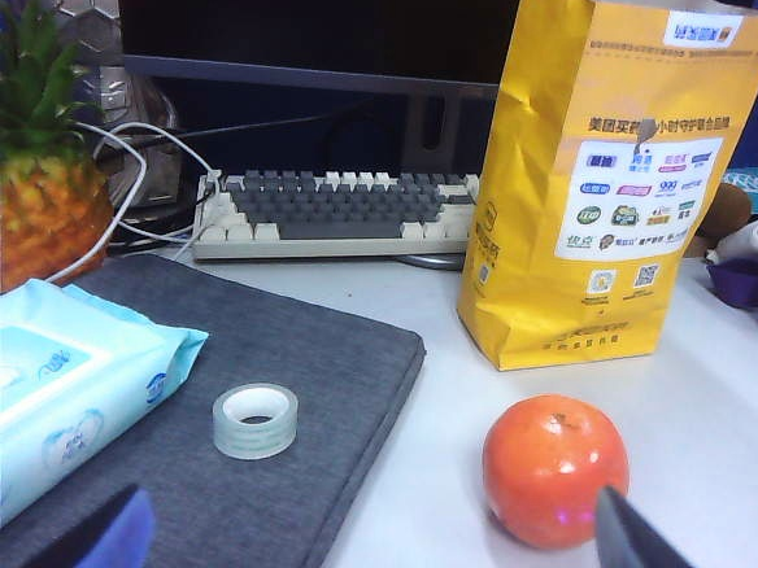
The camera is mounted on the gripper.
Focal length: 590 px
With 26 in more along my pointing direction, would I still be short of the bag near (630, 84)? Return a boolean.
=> False
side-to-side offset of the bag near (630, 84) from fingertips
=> That's 5 in to the right.
